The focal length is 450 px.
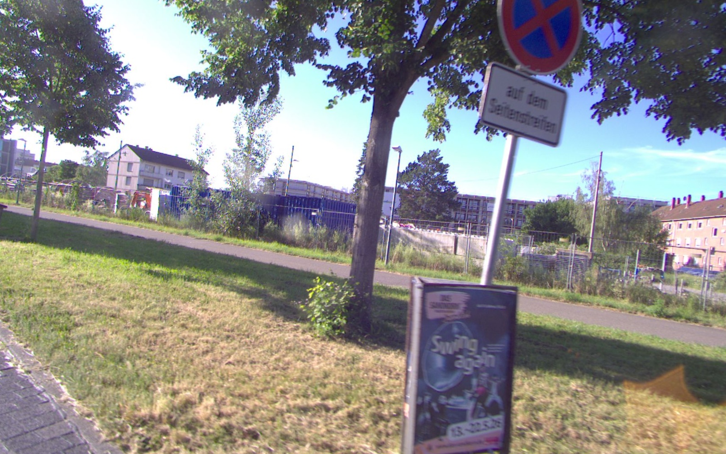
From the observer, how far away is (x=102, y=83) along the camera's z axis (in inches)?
430

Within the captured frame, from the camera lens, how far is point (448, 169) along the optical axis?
7945cm

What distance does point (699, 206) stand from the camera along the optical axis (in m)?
78.3

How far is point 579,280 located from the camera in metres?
14.8

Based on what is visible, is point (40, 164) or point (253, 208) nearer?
point (40, 164)

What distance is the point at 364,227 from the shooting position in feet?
22.3

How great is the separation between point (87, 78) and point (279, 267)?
6963 mm

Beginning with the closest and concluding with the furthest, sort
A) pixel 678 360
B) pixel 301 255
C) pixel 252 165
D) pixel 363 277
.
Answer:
pixel 363 277, pixel 678 360, pixel 301 255, pixel 252 165

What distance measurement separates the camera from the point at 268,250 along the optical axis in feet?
63.4

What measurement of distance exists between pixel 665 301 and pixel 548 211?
6831 cm

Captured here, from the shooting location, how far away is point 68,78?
11.6m

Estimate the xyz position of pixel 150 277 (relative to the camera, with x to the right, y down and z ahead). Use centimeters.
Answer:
(-417, 96, 863)

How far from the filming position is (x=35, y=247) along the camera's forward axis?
10.4m

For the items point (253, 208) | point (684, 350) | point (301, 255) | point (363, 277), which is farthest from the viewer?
point (253, 208)

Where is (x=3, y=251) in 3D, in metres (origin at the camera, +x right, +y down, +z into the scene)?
(-7.38, 0.48, 8.91)

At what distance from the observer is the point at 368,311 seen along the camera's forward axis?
266 inches

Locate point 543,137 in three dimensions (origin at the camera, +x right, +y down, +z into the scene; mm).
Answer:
(993, -473, 2500)

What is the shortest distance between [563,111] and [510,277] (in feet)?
46.6

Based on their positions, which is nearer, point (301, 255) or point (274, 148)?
point (301, 255)

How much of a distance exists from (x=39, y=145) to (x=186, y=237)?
417 inches

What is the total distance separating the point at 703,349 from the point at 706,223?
77269 mm

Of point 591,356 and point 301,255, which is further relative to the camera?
point 301,255

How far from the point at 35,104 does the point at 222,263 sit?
20.8ft
